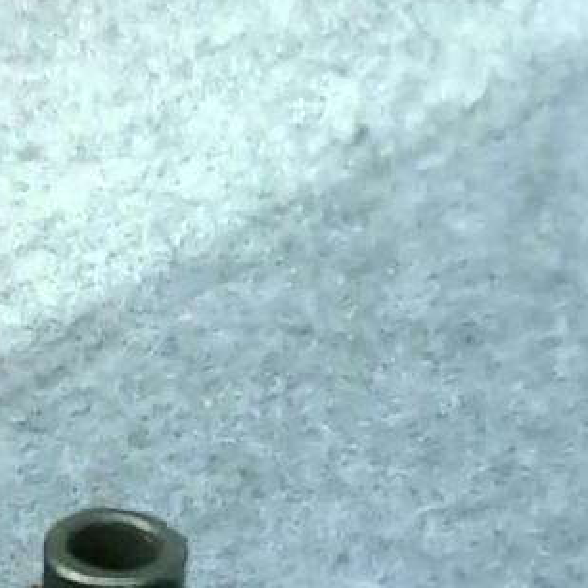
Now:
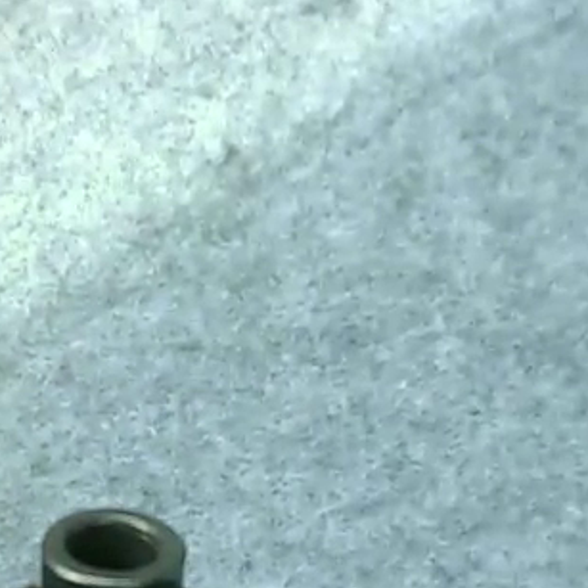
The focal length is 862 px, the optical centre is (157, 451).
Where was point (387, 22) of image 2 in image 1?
[534, 11]
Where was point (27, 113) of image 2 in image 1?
[154, 75]
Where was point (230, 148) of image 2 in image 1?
[361, 128]
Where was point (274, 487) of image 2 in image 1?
[376, 481]
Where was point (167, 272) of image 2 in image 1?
[285, 251]
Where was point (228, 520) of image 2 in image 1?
[326, 510]
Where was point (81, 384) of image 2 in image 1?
[187, 357]
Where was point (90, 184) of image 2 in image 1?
[213, 154]
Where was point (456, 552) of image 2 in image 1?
[558, 564]
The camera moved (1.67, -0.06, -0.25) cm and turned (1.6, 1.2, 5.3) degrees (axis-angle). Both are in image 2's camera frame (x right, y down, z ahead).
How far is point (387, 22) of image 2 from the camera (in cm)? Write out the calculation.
Same point in image 1: (534, 11)
Lens distortion: small
With the camera's turn undone = (534, 11) rotated by (-1.6, -1.2, -5.3) degrees = (468, 13)
Parallax in x = 468 - 387 = 81 px
Pixels from centre = 468 - 157 = 311 px
Depth = (focal length * move right - pixels from centre * move ahead) / parallax = (862 * 1.67 - 311 * (-0.25)) / 81 = (1439.54 - (-77.75)) / 81 = 1517.29 / 81 = 18.7 cm
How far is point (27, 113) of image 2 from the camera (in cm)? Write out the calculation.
Same point in image 1: (154, 75)
Lens distortion: small
With the camera's turn undone = (154, 75) rotated by (-1.6, -1.2, -5.3) degrees = (103, 106)
Parallax in x = 103 - 27 = 76 px
Pixels from centre = 103 - 157 = -54 px
Depth = (focal length * move right - pixels from centre * move ahead) / parallax = (862 * 1.67 - (-54) * (-0.25)) / 76 = (1439.54 - 13.5) / 76 = 1426.04 / 76 = 18.8 cm
